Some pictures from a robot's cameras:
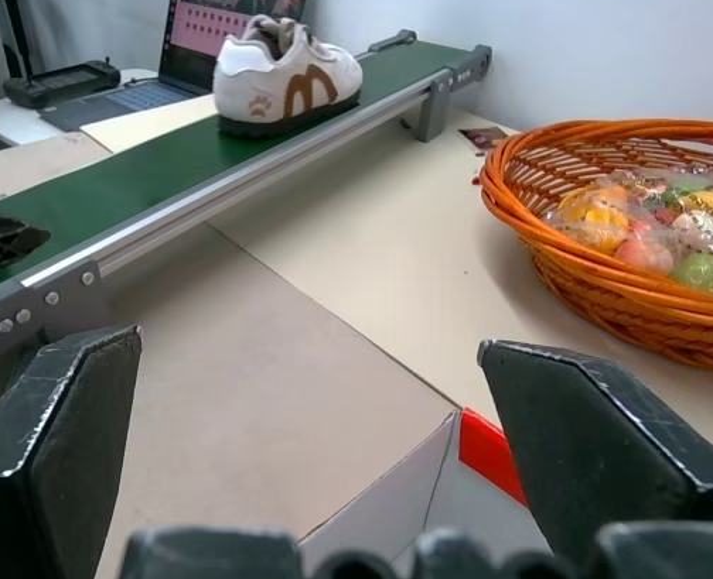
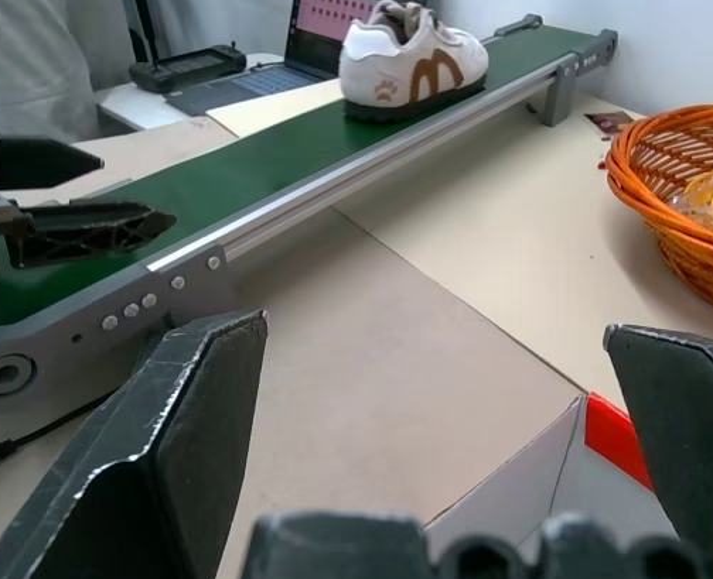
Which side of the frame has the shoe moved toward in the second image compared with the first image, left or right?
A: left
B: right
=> B
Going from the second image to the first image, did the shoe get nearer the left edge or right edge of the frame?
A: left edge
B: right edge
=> A
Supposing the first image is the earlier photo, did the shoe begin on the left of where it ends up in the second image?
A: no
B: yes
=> B
